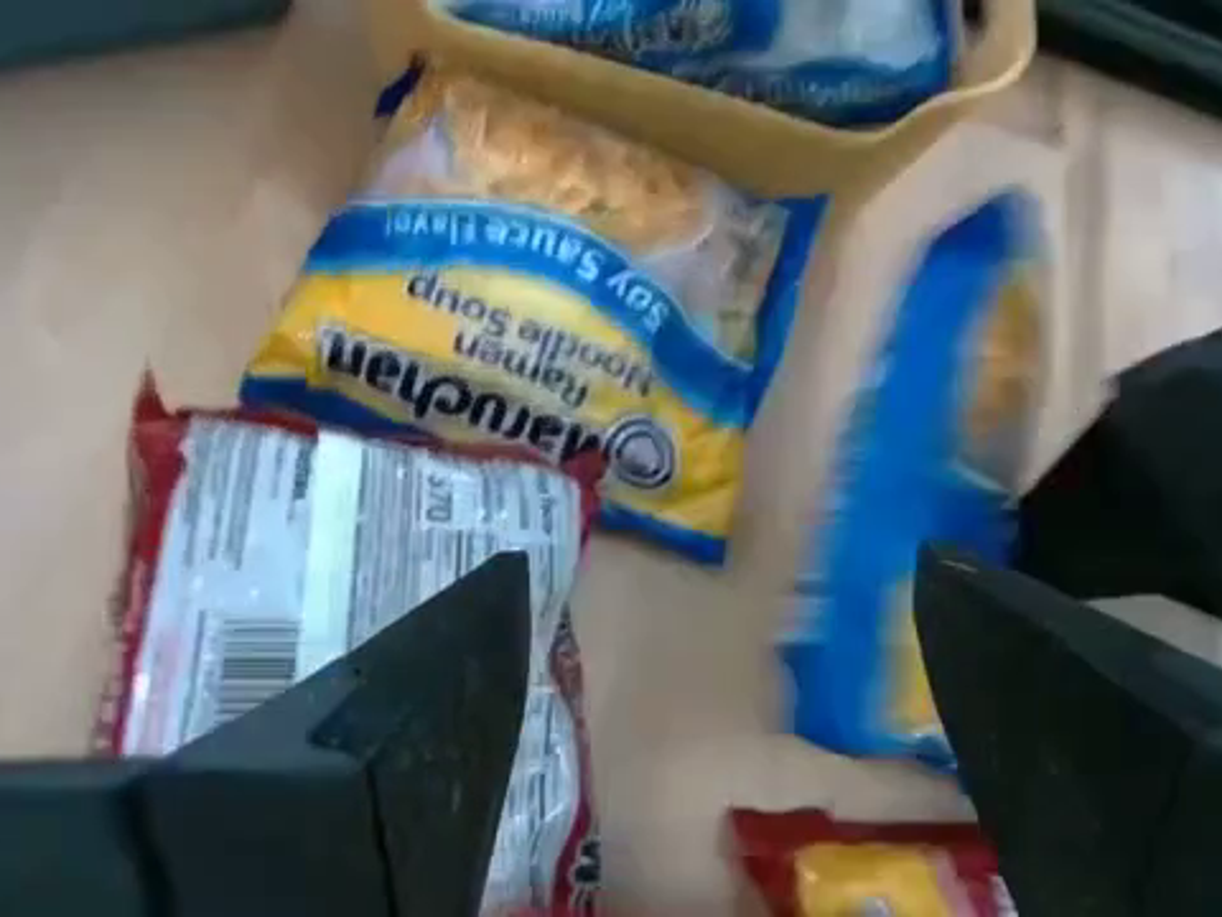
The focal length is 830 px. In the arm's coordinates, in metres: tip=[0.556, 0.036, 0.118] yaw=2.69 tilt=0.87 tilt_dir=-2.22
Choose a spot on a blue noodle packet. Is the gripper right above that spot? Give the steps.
Blue noodle packet: pixel (838, 62)
Going straight down, the gripper lands at: (589, 719)
Error right in the picture ≈ 0.061 m
Error up in the picture ≈ 0.183 m
Picture right, in the arm's axes = (cos(yaw), sin(yaw)) = (cos(2.69), sin(2.69)) = (-0.900, 0.436)
Picture up, in the arm's axes = (-sin(yaw), cos(yaw)) = (-0.436, -0.900)
Move = error right × picture right + error up × picture up = 0.061 × (-0.900, 0.436) + 0.183 × (-0.436, -0.900) = (-0.135, -0.138) m
New position = tip + move = (0.556, 0.036) + (-0.135, -0.138) = (0.421, -0.102) m
Distance to move = √((-0.135)² + (-0.138)²) = 0.193 m
Lined up (within 0.02 m)? 0.193 ≥ 0.02, so no
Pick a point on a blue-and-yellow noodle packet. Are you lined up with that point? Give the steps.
Blue-and-yellow noodle packet: pixel (543, 296)
Going straight down, the gripper lands at: (589, 719)
Error right in the picture ≈ -0.018 m
Error up in the picture ≈ 0.105 m
Picture right, in the arm's axes = (cos(yaw), sin(yaw)) = (cos(2.69), sin(2.69)) = (-0.900, 0.436)
Picture up, in the arm's axes = (-sin(yaw), cos(yaw)) = (-0.436, -0.900)
Move = error right × picture right + error up × picture up = -0.018 × (-0.900, 0.436) + 0.105 × (-0.436, -0.900) = (-0.030, -0.102) m
New position = tip + move = (0.556, 0.036) + (-0.030, -0.102) = (0.526, -0.066) m
Distance to move = √((-0.030)² + (-0.102)²) = 0.106 m
Lined up (within 0.02 m)? 0.106 ≥ 0.02, so no
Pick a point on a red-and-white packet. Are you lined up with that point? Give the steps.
Red-and-white packet: pixel (306, 526)
Going straight down, the gripper lands at: (589, 719)
Error right in the picture ≈ -0.064 m
Error up in the picture ≈ 0.034 m
Picture right, in the arm's axes = (cos(yaw), sin(yaw)) = (cos(2.69), sin(2.69)) = (-0.900, 0.436)
Picture up, in the arm's axes = (-sin(yaw), cos(yaw)) = (-0.436, -0.900)
Move = error right × picture right + error up × picture up = -0.064 × (-0.900, 0.436) + 0.034 × (-0.436, -0.900) = (0.043, -0.059) m
New position = tip + move = (0.556, 0.036) + (0.043, -0.059) = (0.599, -0.023) m
Distance to move = √(0.043² + (-0.059)²) = 0.073 m
Lined up (within 0.02 m)? 0.073 ≥ 0.02, so no
